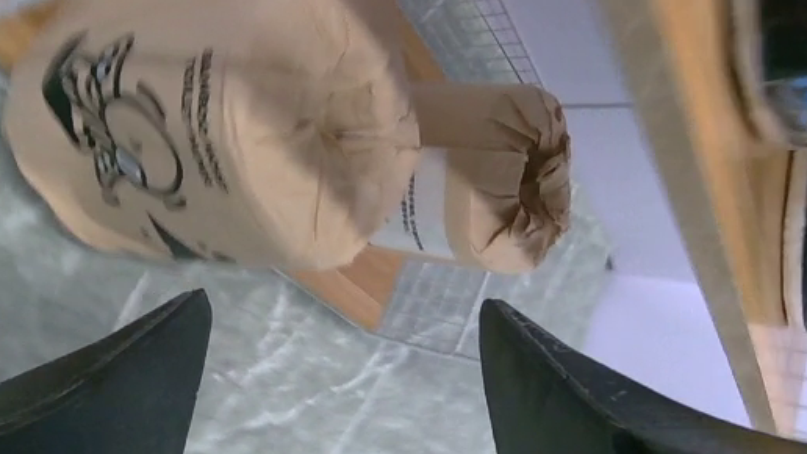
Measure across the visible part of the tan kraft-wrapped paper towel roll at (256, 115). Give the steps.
True size ≈ 14.8 cm
Endpoints: (5, 134), (408, 104)
Size in pixels = √((408 − 5)² + (134 − 104)²) = 404 px
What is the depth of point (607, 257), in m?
0.81
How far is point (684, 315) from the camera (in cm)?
77.4
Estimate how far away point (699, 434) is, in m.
0.07
